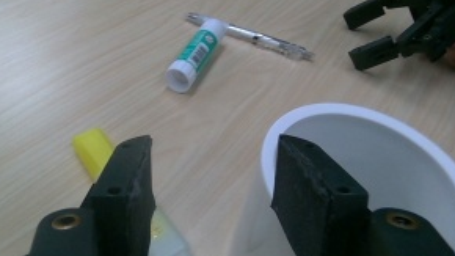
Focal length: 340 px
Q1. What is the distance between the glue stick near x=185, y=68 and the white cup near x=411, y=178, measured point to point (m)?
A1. 0.191 metres

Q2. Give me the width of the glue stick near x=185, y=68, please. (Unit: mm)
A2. 23 millimetres

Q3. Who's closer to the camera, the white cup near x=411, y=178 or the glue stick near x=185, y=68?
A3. the white cup

